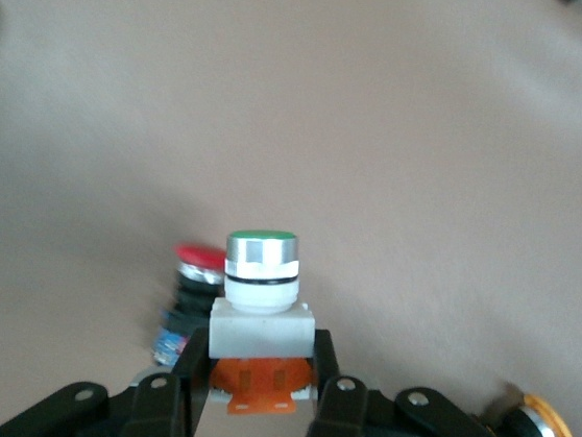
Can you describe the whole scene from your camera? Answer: A black gripper reaches up from the bottom of the view, with a white block-shaped part topped by a silver and green cylinder between its fingers. A red-topped part sits just behind it to the left, and a yellow-orange round part is partly visible at the lower right. The background is a plain, pale greyish-beige surface.
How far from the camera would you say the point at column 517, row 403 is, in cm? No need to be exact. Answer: approx. 29 cm
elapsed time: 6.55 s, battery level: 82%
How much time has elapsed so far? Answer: 6.55 s
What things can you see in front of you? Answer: Button-like parts, black gripper, plain pale surface
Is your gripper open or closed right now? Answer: It is partly open, with its fingers on either side of a white and orange part.
